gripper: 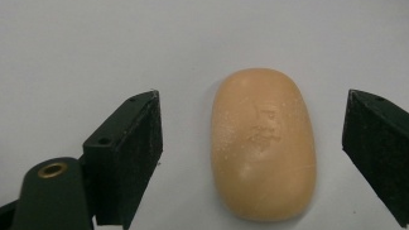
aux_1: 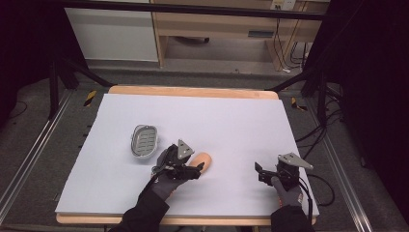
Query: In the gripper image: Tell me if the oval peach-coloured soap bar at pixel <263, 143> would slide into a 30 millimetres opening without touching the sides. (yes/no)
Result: No
